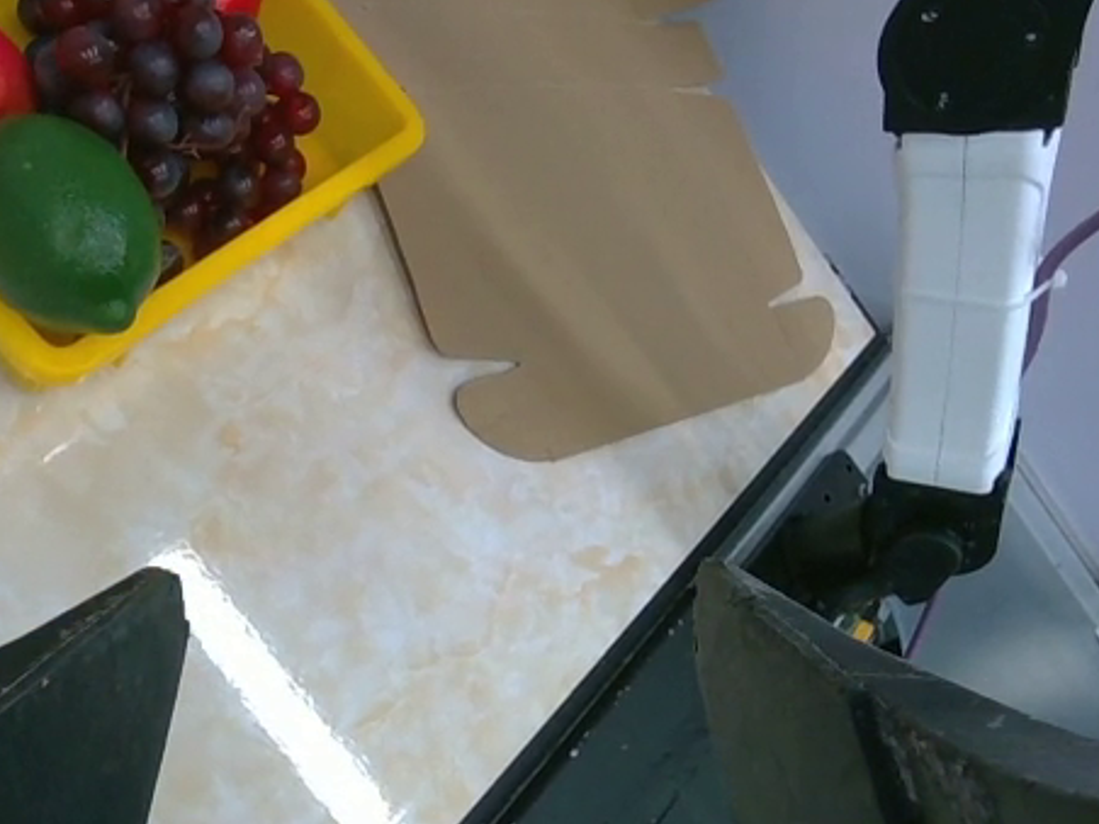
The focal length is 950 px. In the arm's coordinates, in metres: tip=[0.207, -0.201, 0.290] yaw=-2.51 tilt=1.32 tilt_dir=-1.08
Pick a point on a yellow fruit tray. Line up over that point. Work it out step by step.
Yellow fruit tray: pixel (370, 130)
Spot straight below the gripper: (93, 762)
Offset right in the picture ≈ 0.084 m
Offset up in the picture ≈ 0.315 m
Picture right, in the arm's axes = (cos(yaw), sin(yaw)) = (cos(-2.51), sin(-2.51)) = (-0.807, -0.590)
Picture up, in the arm's axes = (-sin(yaw), cos(yaw)) = (0.590, -0.807)
Move = offset right × picture right + offset up × picture up = 0.084 × (-0.807, -0.590) + 0.315 × (0.590, -0.807) = (0.118, -0.304) m
New position = tip + move = (0.207, -0.201) + (0.118, -0.304) = (0.325, -0.505) m
Distance to move = √(0.118² + (-0.304)²) = 0.326 m
Lined up to begin with (within 0.02 m)? 0.326 ≥ 0.02, so no
